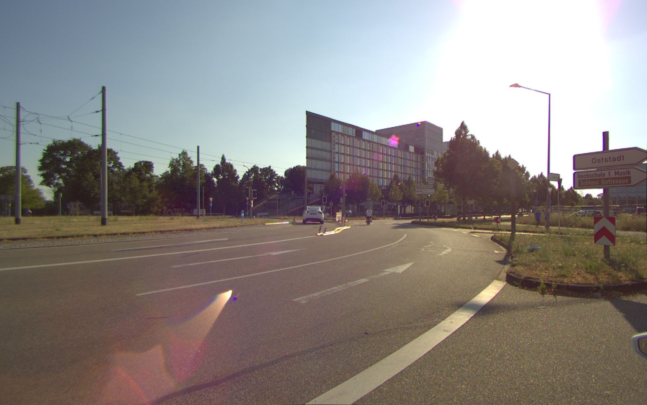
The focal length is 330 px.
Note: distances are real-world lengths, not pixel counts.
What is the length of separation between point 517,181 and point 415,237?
60868 mm

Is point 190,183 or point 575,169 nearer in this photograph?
point 575,169

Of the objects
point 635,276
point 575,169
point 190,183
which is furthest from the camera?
point 190,183

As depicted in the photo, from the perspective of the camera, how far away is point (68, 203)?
70386 mm

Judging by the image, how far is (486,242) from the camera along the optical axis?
14.4m

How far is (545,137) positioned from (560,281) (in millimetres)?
22041

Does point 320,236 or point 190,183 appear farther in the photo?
point 190,183

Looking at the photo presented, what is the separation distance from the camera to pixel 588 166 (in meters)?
9.14

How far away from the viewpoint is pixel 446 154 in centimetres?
5061

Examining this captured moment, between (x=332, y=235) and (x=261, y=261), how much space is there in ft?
25.5

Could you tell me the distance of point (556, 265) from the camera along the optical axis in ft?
23.5

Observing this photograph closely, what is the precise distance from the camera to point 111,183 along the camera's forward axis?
7812 cm

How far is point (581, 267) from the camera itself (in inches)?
280

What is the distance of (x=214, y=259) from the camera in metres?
8.84

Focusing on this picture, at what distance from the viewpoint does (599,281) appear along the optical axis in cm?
603

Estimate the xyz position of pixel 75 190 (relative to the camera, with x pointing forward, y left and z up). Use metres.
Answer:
(75.08, 56.64, 3.12)

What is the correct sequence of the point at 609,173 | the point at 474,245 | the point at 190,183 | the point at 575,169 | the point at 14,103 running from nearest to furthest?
the point at 609,173, the point at 575,169, the point at 474,245, the point at 14,103, the point at 190,183

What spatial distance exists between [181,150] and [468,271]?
71.0 m

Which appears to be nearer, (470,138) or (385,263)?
(385,263)

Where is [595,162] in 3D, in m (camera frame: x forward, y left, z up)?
(9.28, -7.54, 1.15)

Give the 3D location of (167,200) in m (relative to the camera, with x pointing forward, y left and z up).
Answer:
(66.95, 31.90, 0.83)

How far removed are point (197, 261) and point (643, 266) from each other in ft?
33.5

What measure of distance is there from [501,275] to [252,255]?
6379 millimetres
